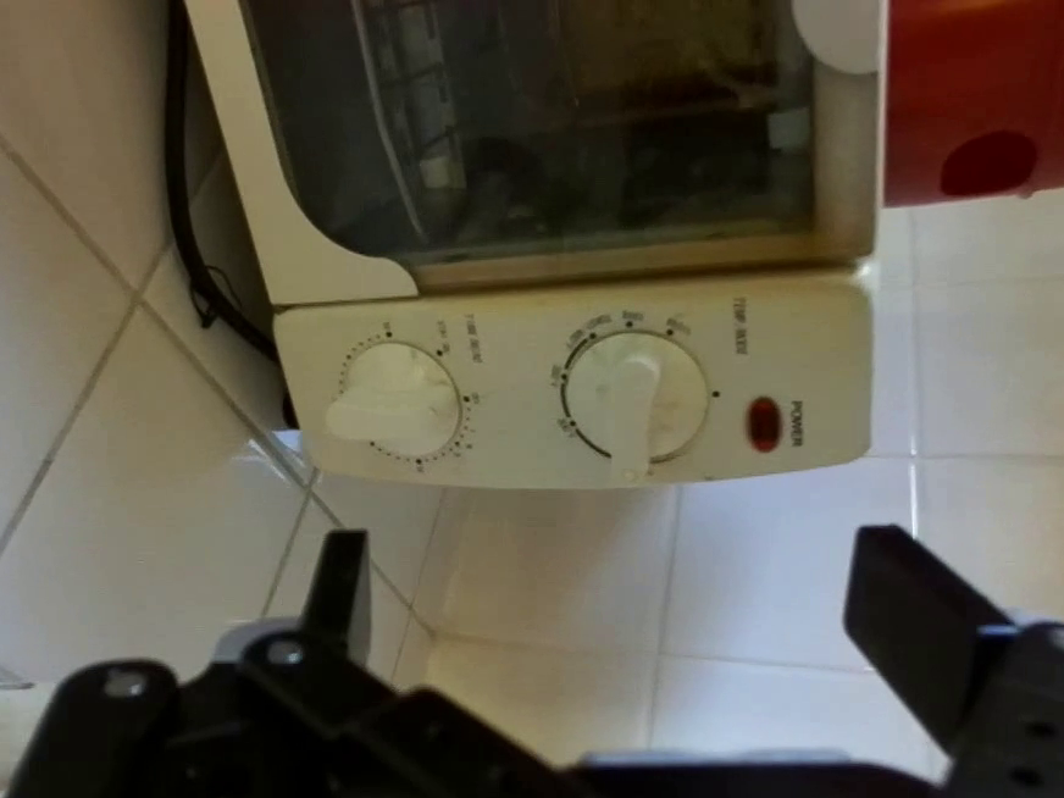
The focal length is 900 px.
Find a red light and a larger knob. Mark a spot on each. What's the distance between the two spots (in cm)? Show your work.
Red light: at (762, 410), depth ≈ 24.1 cm
Larger knob: at (393, 410), depth ≈ 26.6 cm
Difference across the image ≈ 10.1 cm
Depth difference = 26.6 − 24.1 = 2.5 cm
Total distance = √(difference across the image² + depth difference²) = √(10.1² + 2.5²) = 10.4 cm
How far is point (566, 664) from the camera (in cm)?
42.5
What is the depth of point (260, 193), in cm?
26.7
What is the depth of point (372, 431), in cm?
27.3
